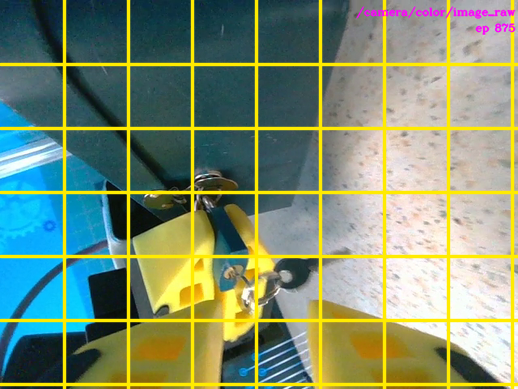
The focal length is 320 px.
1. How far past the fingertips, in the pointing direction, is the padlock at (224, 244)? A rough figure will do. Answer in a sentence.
Moving straight along its axis, the tool tip reaches the level of the padlock at (224, 244) after 3 cm.
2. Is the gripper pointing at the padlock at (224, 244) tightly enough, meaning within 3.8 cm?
yes
